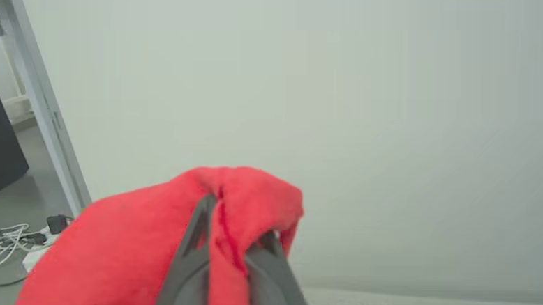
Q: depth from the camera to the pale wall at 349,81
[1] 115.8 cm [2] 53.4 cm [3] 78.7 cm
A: 2
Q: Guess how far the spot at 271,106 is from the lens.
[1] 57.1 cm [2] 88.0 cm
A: 1
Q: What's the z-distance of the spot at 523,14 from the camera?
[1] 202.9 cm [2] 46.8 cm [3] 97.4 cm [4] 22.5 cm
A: 2
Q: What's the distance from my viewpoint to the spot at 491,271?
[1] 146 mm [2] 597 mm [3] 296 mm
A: 2
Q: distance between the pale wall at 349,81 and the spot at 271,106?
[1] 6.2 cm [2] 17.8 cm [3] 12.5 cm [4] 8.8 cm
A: 3
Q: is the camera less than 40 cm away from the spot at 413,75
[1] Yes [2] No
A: 2
